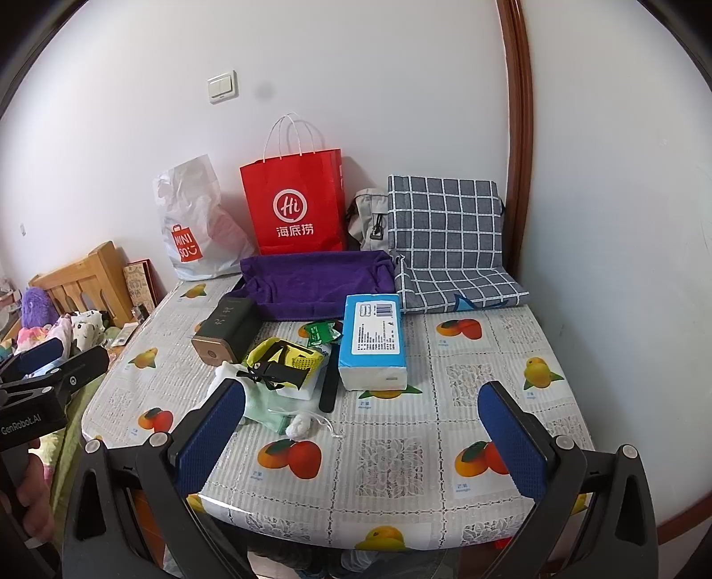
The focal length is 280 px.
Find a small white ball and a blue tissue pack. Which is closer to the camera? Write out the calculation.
Small white ball: pixel (299, 425), depth ~ 31.5 cm
Blue tissue pack: pixel (374, 340), depth ~ 37.8 cm
Compare the depths: 31.5 < 37.8
Answer: small white ball
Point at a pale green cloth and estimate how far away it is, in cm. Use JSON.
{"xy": [263, 408], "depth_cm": 33.5}
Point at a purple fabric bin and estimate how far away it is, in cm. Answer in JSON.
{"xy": [318, 280], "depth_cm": 61.7}
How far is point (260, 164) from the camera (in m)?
0.554
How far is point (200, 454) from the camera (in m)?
0.067
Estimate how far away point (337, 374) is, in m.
0.400
